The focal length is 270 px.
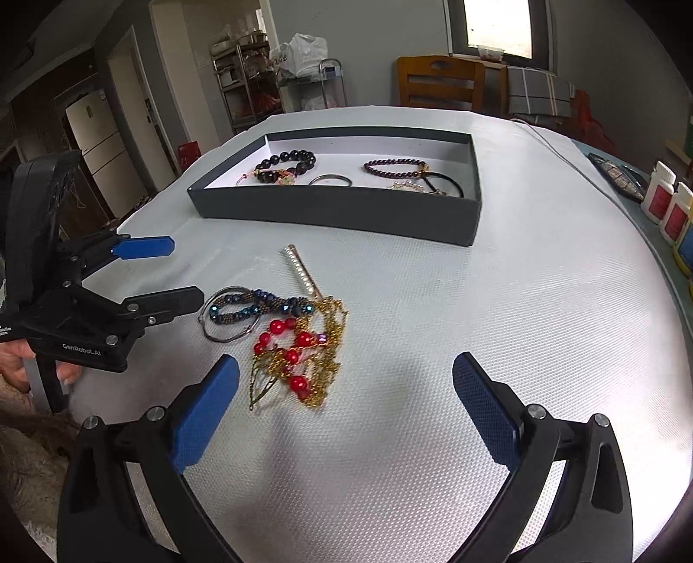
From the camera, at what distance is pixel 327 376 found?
137 millimetres

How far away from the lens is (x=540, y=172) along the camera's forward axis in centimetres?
26.6

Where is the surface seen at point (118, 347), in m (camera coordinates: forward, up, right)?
(0.093, -0.031, -0.110)

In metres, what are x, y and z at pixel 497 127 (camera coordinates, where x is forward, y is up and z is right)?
(0.401, 0.315, 0.309)

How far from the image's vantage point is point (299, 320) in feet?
0.523

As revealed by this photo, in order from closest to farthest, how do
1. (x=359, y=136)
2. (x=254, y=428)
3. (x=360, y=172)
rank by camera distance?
(x=254, y=428), (x=360, y=172), (x=359, y=136)

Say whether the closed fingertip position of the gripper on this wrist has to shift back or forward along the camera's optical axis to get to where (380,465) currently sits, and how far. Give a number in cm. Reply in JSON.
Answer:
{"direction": "back", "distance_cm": 2.6}

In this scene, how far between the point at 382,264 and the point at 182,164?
248.7cm

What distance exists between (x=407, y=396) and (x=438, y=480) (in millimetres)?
48

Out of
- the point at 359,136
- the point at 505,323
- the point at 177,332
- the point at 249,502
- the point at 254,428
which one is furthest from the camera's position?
the point at 359,136

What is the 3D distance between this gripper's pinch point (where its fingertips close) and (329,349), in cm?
2.1

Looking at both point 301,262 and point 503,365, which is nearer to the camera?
point 503,365

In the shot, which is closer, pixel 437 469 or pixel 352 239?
pixel 437 469

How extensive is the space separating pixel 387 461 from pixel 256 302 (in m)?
0.131

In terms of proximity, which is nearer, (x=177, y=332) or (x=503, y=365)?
(x=503, y=365)

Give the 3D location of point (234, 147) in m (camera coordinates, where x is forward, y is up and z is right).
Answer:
(0.480, 0.290, -0.232)

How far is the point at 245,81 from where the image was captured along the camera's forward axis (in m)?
1.759

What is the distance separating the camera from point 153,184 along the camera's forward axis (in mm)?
2506

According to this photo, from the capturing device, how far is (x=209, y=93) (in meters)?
1.778

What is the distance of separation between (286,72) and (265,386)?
136.1 centimetres

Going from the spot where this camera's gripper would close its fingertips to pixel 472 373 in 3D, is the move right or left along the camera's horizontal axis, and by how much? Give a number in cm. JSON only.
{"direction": "right", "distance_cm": 4.9}

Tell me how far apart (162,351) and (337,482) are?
0.501 feet

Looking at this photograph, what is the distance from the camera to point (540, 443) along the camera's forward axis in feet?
0.156

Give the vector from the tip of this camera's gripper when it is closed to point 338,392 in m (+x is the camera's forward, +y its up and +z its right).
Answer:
(0.003, -0.020, -0.003)

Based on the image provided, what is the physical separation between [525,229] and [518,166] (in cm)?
15.6

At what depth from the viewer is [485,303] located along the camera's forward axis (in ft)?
0.506

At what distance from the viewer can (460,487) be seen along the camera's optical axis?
8.8 cm
